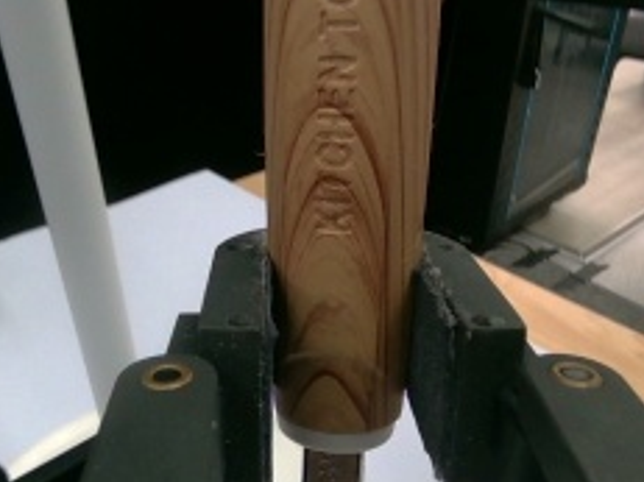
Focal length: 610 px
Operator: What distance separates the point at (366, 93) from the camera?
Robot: Estimated at 0.3 ft.
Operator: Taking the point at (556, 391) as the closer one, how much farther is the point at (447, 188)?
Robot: 5.5 ft, approximately.
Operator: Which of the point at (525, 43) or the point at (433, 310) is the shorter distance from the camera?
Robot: It's the point at (433, 310).
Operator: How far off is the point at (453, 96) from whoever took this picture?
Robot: Depth: 5.2 ft.
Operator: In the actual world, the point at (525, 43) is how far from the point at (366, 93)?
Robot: I get 5.1 ft.
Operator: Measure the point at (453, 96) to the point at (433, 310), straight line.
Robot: I get 5.2 ft.
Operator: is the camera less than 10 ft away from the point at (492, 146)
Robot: yep
